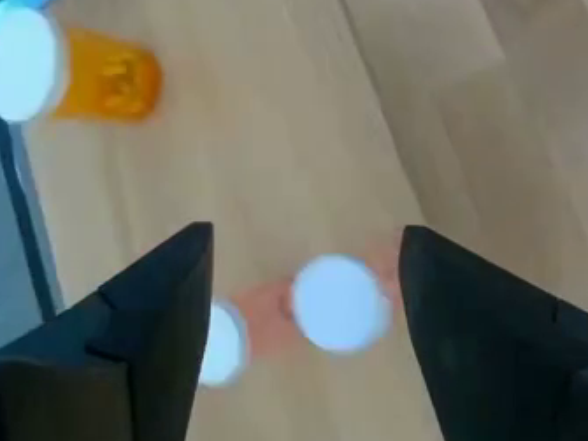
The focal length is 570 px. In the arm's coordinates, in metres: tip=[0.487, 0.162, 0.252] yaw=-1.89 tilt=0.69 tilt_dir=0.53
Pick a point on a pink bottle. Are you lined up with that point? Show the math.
Pink bottle: at (336, 304)
Spot straight below the gripper: (513, 217)
Gap right in the picture ≈ -0.018 m
Gap up in the picture ≈ -0.020 m
Picture right, in the arm's axes = (cos(yaw), sin(yaw)) = (cos(-1.89), sin(-1.89)) = (-0.314, -0.949)
Picture up, in the arm's axes = (-sin(yaw), cos(yaw)) = (0.949, -0.314)
Move = gap right · picture right + gap up · picture up = -0.018 · (-0.314, -0.949) + (-0.020) · (0.949, -0.314) = (-0.013, 0.023) m
Target = tip + move = (0.487, 0.162) + (-0.013, 0.023) = (0.474, 0.185) m
Length of the move = √((-0.013)² + 0.023²) = 0.026 m
Lined up (within 0.02 m)? 0.026 ≥ 0.02, so no
